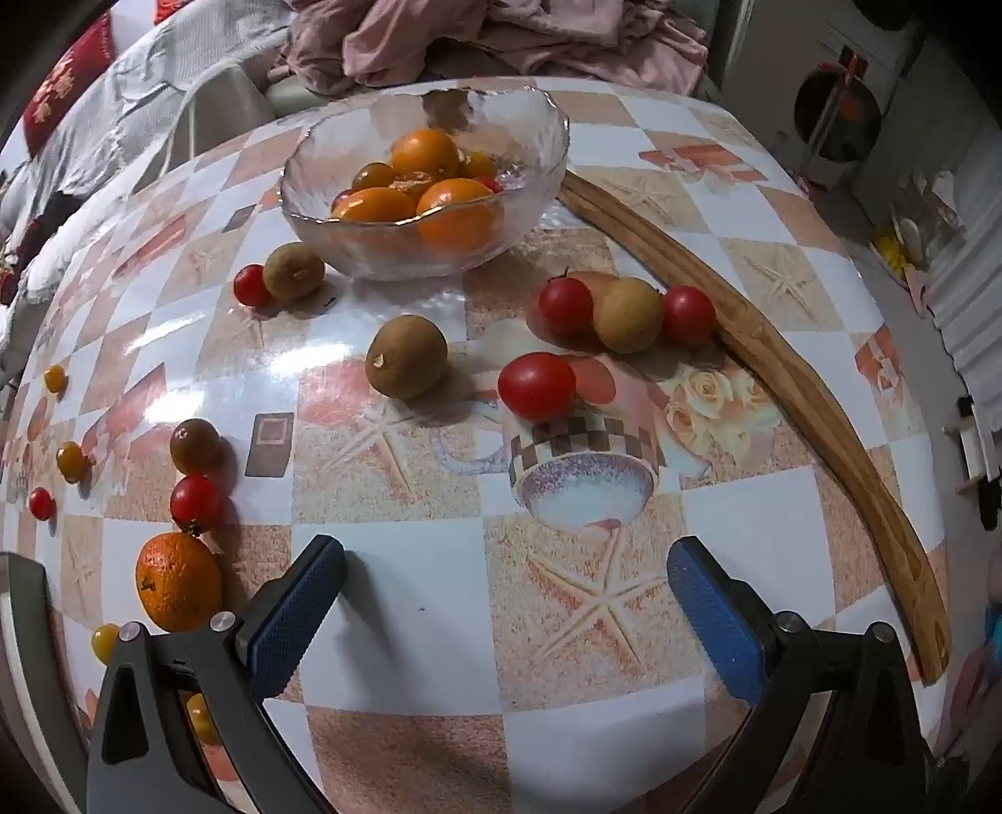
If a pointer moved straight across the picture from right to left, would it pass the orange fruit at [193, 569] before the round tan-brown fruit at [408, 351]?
no

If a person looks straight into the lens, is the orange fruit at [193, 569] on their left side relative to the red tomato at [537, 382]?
no

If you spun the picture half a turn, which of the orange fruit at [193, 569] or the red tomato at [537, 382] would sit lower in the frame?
the red tomato

